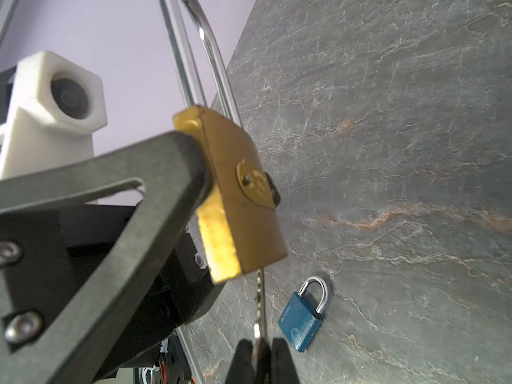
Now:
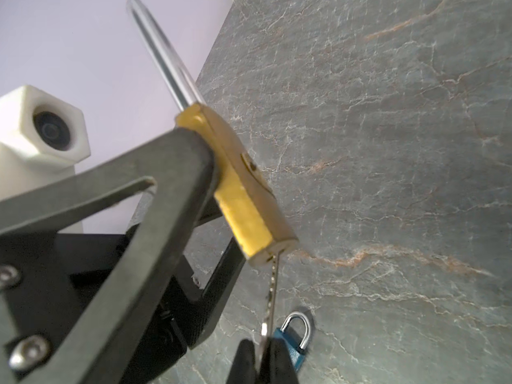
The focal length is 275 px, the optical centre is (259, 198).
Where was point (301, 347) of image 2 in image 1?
[317, 311]
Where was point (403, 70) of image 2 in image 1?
[445, 4]
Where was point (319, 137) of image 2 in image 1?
[347, 94]
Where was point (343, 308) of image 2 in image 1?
[364, 272]
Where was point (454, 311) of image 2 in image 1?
[492, 273]
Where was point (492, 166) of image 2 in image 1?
out of view
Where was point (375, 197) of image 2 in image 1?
[405, 152]
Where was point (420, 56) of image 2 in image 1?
out of view
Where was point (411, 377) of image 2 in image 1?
[436, 347]
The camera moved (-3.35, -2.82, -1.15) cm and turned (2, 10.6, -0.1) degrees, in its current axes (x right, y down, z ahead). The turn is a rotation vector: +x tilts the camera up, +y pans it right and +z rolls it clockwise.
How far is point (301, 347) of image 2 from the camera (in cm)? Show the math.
In image 1: (317, 311)
Lens distortion: small, but non-square pixels can throw off triangulation
Depth ≈ 26.7 cm
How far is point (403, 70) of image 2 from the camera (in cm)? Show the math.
In image 1: (445, 4)
Lens distortion: small, but non-square pixels can throw off triangulation
Depth ≈ 29.9 cm
